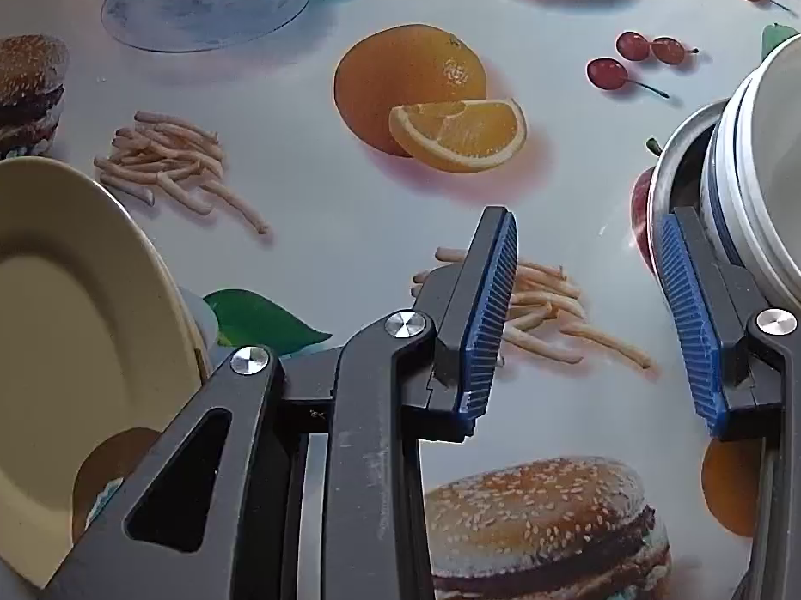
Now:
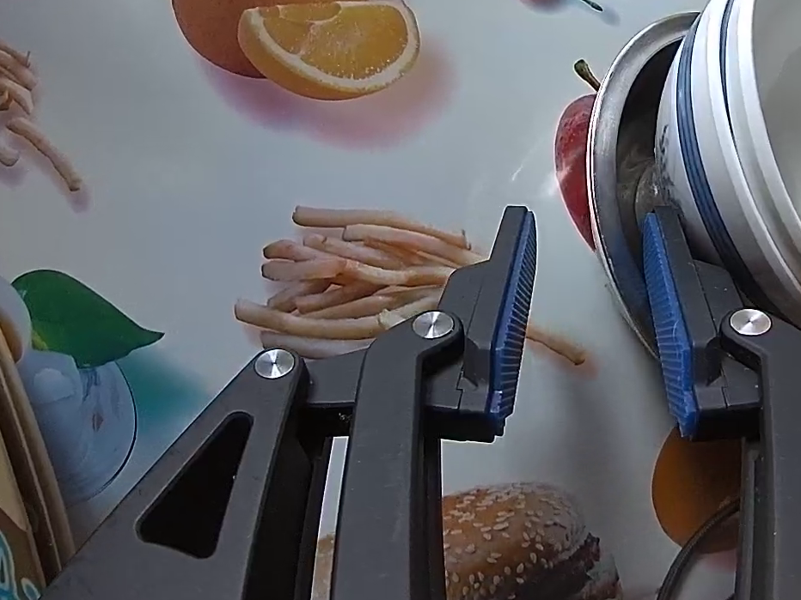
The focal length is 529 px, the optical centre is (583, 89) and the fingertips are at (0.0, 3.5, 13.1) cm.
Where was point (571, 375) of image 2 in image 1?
[640, 377]
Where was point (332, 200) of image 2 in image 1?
[464, 243]
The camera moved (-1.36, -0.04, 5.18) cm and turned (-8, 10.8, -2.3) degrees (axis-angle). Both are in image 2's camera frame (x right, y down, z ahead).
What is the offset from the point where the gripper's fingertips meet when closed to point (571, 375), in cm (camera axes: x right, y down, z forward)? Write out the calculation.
Same point in image 1: (640, 377)
Lens distortion: too large to triangulate
Depth ≈ 13.5 cm
Right of the camera ≈ -0.3 cm
Down from the camera ≈ 8.1 cm
Offset = (right, down, depth) - fingertips = (-0.3, 8.1, 13.5) - (0.0, 3.5, 13.1) = (-0.3, 4.6, 0.4) cm
Between the fingers? no
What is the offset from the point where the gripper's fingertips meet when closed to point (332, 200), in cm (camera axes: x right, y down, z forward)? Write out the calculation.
Same point in image 1: (464, 243)
Lens distortion: significant, but it mostly cancels in the depth
Corrected for the turn = (464, 243) rotated by (8, -10.8, 2.3) degrees = (354, 165)
Disparity in y = 165 - 200 = -35 px
Pixels from centre = 165 - 89 = 76 px
Depth = (focal length × move down - pixels from centre × move ahead) / disparity = (529 × (-0.04) - 76 × 5.18) / (-35) = (-21.16 - 393.68) / (-35) = -414.84 / (-35) = 11.9 cm
Right of the camera ≈ -6.3 cm
Down from the camera ≈ 2.8 cm
Offset = (right, down, depth) - fingertips = (-6.3, 2.8, 11.9) - (0.0, 3.5, 13.1) = (-6.3, -0.7, -1.2) cm
Between the fingers? no
